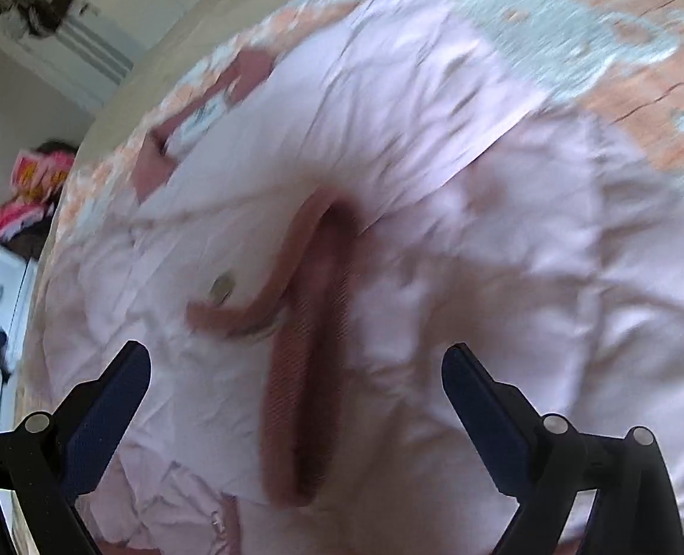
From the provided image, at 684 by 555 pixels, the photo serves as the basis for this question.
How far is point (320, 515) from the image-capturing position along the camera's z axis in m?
0.140

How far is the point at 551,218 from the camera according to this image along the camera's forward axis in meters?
0.135

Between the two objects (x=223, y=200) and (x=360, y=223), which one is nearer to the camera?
(x=360, y=223)

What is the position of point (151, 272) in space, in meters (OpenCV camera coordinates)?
(-0.127, -0.002, 0.220)

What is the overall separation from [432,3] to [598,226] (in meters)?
0.187

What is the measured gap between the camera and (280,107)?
23.7 cm

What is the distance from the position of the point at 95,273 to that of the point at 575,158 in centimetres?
34.4

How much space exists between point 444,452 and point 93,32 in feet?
10.895

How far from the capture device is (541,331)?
0.124 meters

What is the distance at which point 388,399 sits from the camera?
0.152 metres

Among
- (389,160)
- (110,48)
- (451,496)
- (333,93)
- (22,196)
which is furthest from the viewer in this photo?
(110,48)

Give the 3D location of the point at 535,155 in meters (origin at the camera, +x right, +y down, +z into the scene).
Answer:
(0.092, -0.054, 0.146)

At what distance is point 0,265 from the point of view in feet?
3.481

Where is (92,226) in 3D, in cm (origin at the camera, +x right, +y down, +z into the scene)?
(-43.3, -8.3, 52.3)

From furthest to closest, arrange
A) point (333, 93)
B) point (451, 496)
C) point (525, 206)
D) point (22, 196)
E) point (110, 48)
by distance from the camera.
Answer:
point (110, 48) > point (22, 196) > point (333, 93) > point (525, 206) > point (451, 496)

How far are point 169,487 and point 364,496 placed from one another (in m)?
0.135

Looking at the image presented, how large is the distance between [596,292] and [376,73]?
6.67 inches

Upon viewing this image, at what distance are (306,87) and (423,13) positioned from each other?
0.100 meters

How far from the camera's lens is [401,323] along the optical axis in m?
0.164

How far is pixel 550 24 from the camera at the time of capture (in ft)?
0.653

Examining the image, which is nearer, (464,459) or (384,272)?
(464,459)

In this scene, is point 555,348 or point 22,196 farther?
point 22,196

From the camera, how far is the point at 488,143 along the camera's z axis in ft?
0.533
